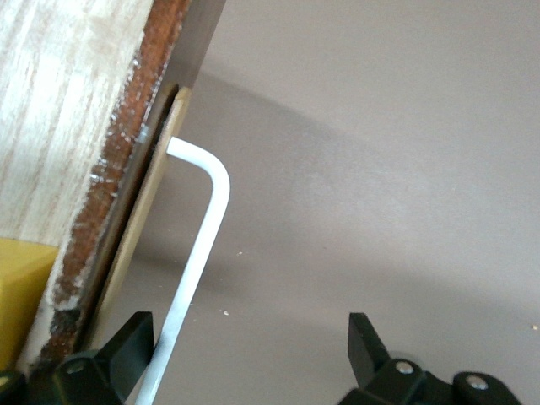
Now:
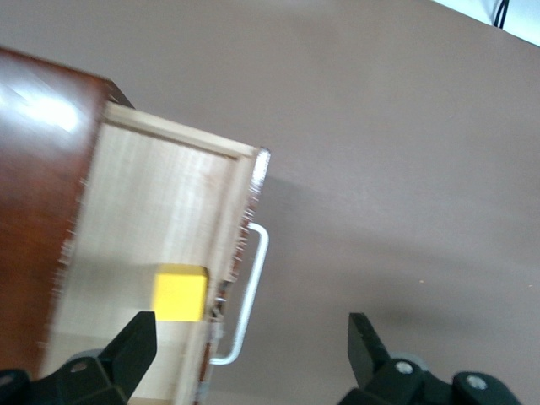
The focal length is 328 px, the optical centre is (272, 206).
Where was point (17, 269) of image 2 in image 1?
out of view
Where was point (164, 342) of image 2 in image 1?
out of view
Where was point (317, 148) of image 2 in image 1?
[381, 66]
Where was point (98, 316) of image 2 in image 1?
out of view
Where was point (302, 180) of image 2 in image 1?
[347, 122]
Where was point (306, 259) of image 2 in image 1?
[339, 265]
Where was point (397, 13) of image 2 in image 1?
out of view
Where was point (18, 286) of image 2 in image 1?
out of view
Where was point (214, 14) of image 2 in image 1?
out of view
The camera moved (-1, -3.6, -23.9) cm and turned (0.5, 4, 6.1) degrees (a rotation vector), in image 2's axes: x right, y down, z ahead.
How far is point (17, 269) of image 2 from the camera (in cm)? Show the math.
In image 1: out of view, so can't triangulate
Estimated depth ≈ 26.5 cm
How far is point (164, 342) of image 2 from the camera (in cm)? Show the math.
In image 1: out of view, so can't triangulate
Estimated depth ≈ 38.3 cm
